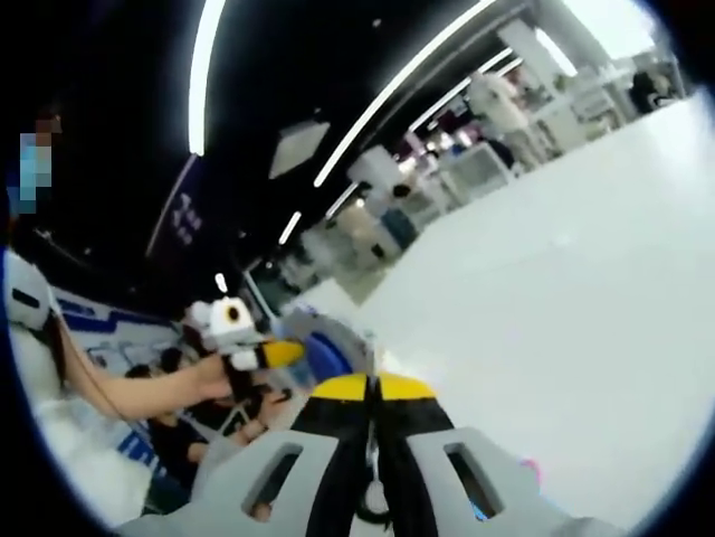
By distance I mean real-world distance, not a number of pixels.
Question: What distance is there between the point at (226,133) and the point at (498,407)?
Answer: I'd say 307.9 centimeters.

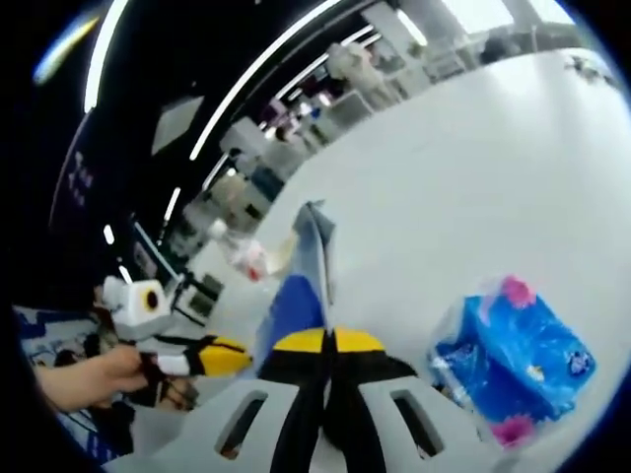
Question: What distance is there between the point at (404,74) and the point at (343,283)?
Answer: I'd say 304.1 centimeters.

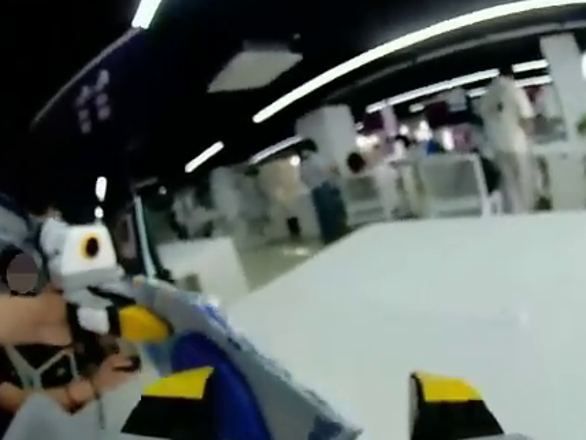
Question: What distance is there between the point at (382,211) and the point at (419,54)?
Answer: I'd say 326.8 centimeters.

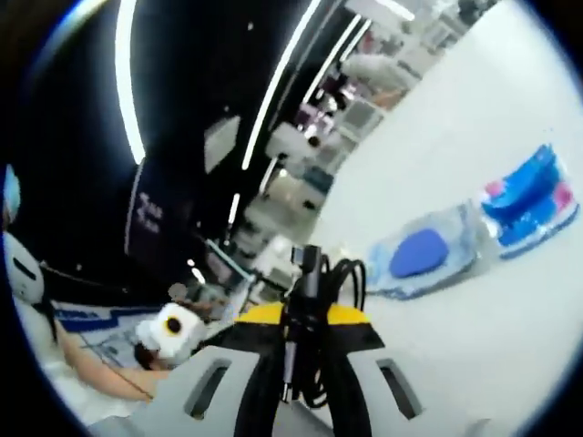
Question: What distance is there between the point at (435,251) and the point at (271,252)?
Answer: I'd say 208.6 centimeters.

